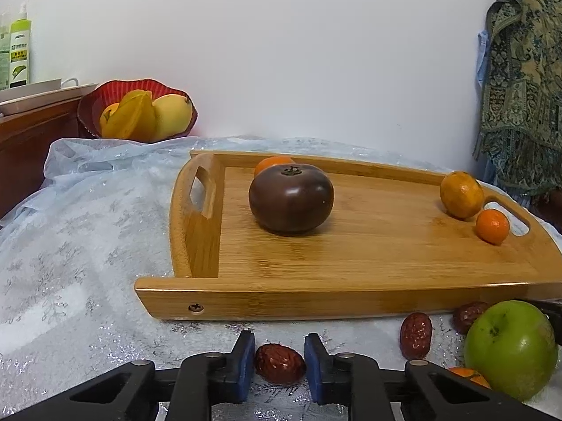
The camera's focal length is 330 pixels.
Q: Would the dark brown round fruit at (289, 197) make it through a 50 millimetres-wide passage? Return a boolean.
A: False
